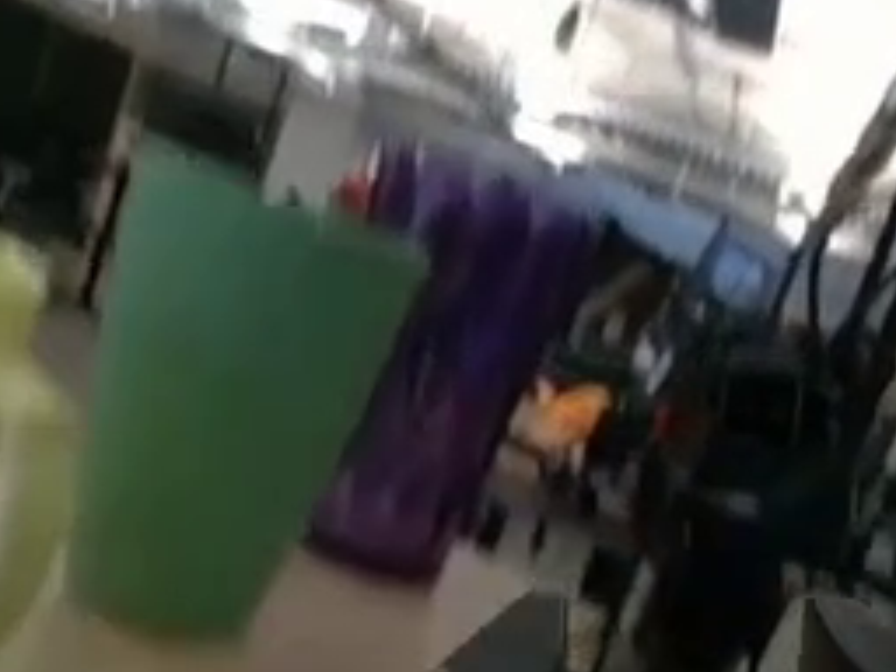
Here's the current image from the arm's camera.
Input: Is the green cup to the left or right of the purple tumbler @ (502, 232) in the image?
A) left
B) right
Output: A) left
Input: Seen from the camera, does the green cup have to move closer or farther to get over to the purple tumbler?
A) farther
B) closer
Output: A) farther
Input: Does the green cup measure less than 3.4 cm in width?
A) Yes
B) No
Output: B) No
